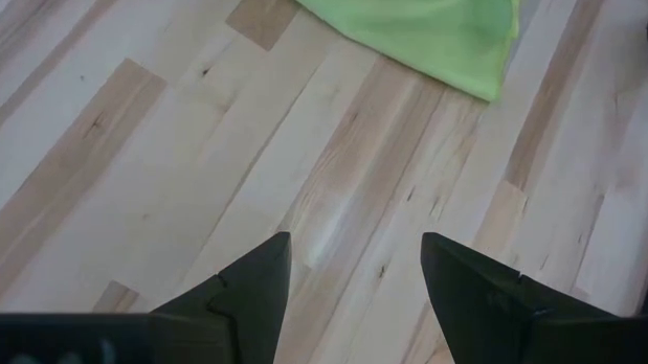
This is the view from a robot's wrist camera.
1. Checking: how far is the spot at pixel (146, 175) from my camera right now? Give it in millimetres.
265
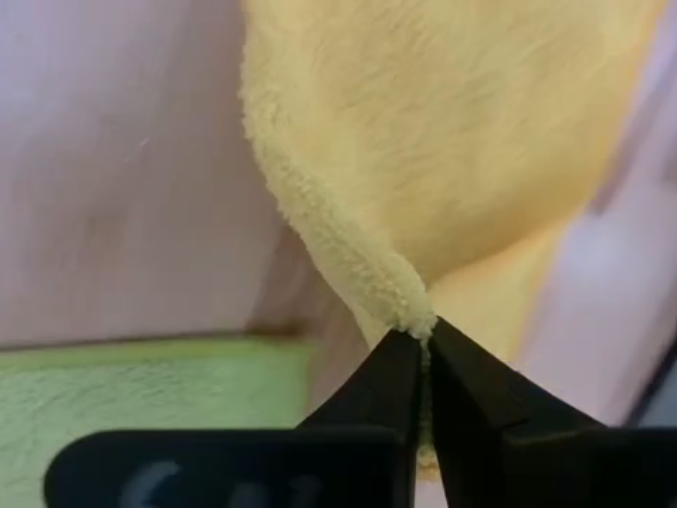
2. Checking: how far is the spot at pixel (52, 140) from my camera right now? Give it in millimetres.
121
